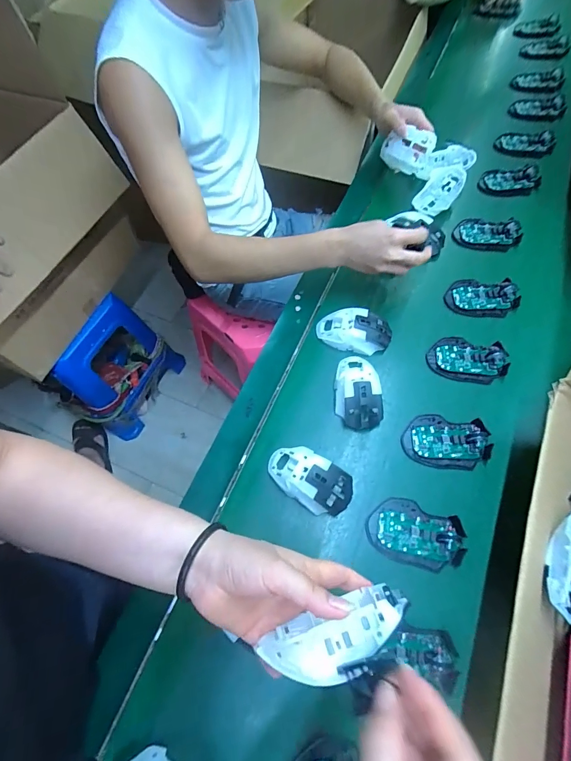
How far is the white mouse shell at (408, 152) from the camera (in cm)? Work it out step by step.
Opposite edges: (383, 141), (431, 154)
Actual span ≈ 8.9 cm
Span in the image = √((431 − 383)² + (154 − 141)²) = 50 px
Focal length ≈ 360 px
Distance = focal length × actual span ÷ span in the image = 360 × 8.9 ÷ 50 = 64.1 cm
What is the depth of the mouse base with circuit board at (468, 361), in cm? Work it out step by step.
Opposite edges: (425, 356), (510, 365)
Actual span ≈ 13.0 cm
Span in the image = √((510 − 425)² + (365 − 356)²) = 85 px
Distance = focal length × actual span ÷ span in the image = 360 × 13.0 ÷ 85 = 55.1 cm
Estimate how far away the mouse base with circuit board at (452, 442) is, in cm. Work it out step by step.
Opposite edges: (401, 438), (493, 446)
Actual span ≈ 12.8 cm
Span in the image = √((493 − 401)² + (446 − 438)²) = 92 px
Distance = focal length × actual span ÷ span in the image = 360 × 12.8 ÷ 92 = 50.1 cm
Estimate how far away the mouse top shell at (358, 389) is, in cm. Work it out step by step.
Opposite edges: (356, 356), (360, 431)
Actual span ≈ 11.2 cm
Span in the image = √((360 − 356)² + (431 − 356)²) = 75 px
Distance = focal length × actual span ÷ span in the image = 360 × 11.2 ÷ 75 = 53.8 cm
